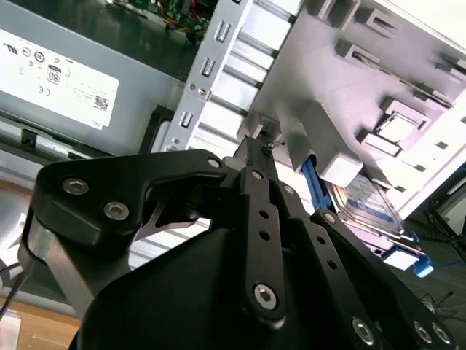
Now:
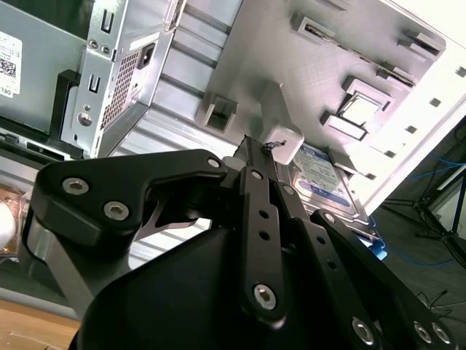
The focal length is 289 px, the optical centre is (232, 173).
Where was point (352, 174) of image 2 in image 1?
[387, 189]
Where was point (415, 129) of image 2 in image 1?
[446, 145]
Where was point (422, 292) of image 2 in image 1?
[428, 293]
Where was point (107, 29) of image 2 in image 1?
[207, 74]
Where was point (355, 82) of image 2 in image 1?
[394, 103]
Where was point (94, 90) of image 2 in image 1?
[185, 125]
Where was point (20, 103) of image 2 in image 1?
[107, 134]
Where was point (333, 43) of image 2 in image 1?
[376, 68]
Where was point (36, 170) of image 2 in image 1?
hidden
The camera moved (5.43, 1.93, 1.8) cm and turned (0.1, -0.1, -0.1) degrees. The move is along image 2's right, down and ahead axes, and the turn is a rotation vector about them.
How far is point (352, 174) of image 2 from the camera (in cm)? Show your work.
Match in image 1: (387, 189)
Lens distortion: small
Corrected for the turn = (387, 189) rotated by (-0.1, 0.1, 0.1) degrees = (388, 190)
Disparity in x = 388 - 352 = 36 px
Pixels from centre = 388 - 232 = 156 px
Depth = (focal length * move right - pixels from centre * move ahead) / disparity = (289 * 5.43 - 156 * 1.8) / 36 = (1569.27 - 280.8) / 36 = 1288.47 / 36 = 35.8 cm
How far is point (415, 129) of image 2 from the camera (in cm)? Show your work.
Match in image 1: (446, 145)
Lens distortion: small
Corrected for the turn = (446, 145) rotated by (-0.1, 0.1, 0.1) degrees = (447, 146)
Disparity in x = 447 - 415 = 32 px
Pixels from centre = 447 - 232 = 215 px
Depth = (focal length * move right - pixels from centre * move ahead) / disparity = (289 * 5.43 - 215 * 1.8) / 32 = (1569.27 - 387) / 32 = 1182.27 / 32 = 36.9 cm
